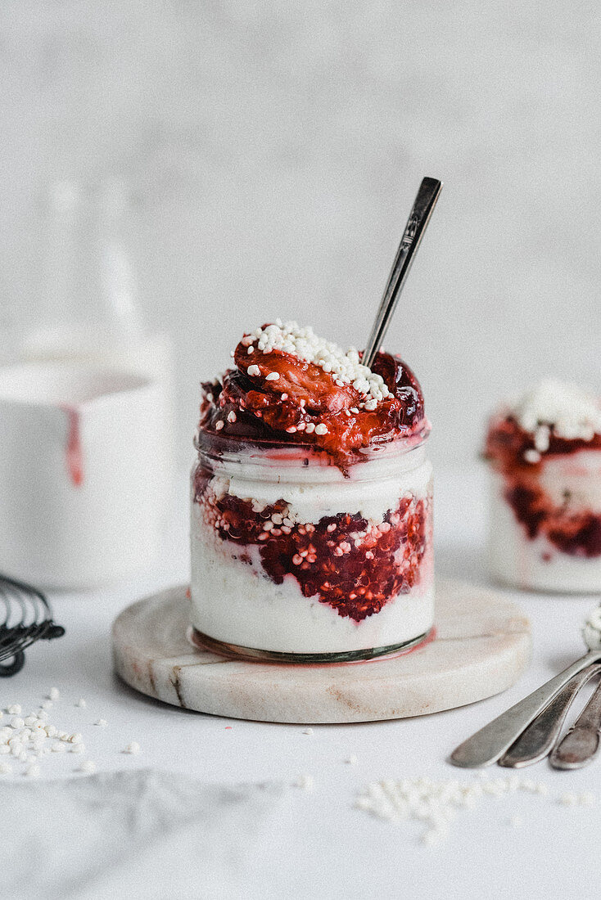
How about the layered dessert in jar located at <312, 504>, does it exceed 0.04 metres across?
[a] Yes
[b] No
Answer:
a
I need the length of the marble serving board located at <329, 689>.
[a] 0.093 metres
[b] 0.140 metres
[c] 0.209 metres
[d] 0.062 metres
Answer:
b
So how far away from us is the marble serving board located at <329, 689> in this picture?
[a] 1.091 metres
[b] 0.534 metres
Answer:
b
